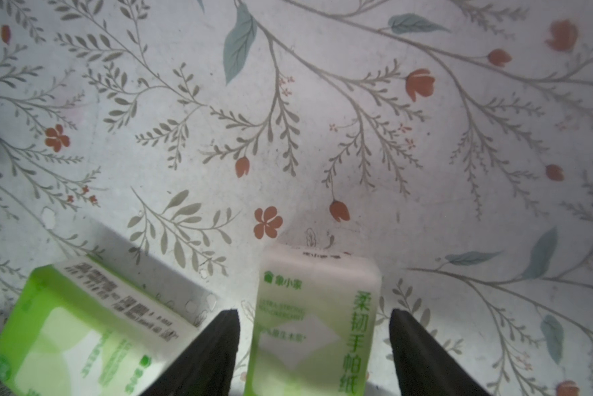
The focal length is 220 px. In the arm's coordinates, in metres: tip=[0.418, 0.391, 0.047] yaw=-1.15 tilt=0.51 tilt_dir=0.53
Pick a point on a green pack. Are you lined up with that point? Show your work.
Green pack: at (312, 323)
Spot straight below the gripper: (314, 325)
Gap right in the image: about 0.000 m
Gap up in the image: about 0.002 m
Image right, in the arm's axes = (cos(yaw), sin(yaw)) = (cos(-1.15), sin(-1.15)) = (0.408, -0.913)
Image up, in the arm's axes = (-sin(yaw), cos(yaw)) = (0.913, 0.408)
Move = gap right * image right + gap up * image up = 0.000 * (0.408, -0.913) + 0.002 * (0.913, 0.408) = (0.002, 0.001) m
Target = tip + move = (0.418, 0.391) + (0.002, 0.001) = (0.420, 0.392) m
Length of the move = sqrt(0.002^2 + 0.001^2) = 0.002 m
Lined up (within 0.02 m)? 0.002 < 0.02, so yes
